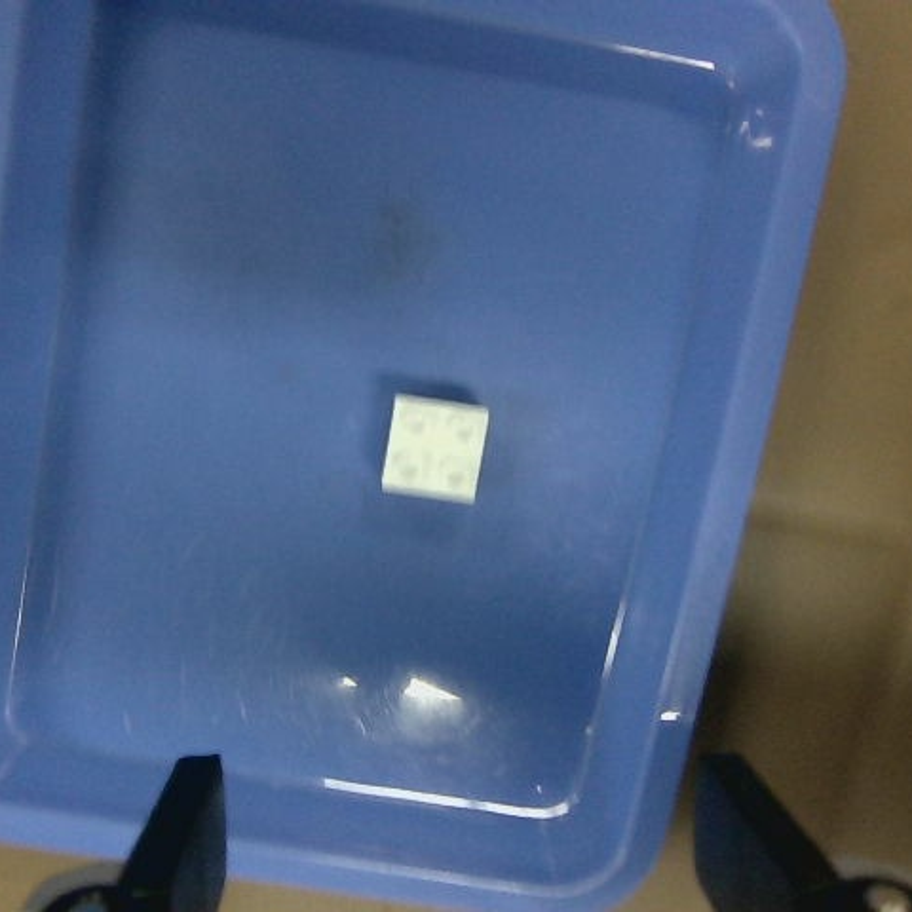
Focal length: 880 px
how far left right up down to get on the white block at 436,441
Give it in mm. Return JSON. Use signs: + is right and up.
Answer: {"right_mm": 0, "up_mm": 47}
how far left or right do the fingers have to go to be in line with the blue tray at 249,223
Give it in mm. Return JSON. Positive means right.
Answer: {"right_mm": -65}
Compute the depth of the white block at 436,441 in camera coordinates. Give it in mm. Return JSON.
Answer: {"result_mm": 301}
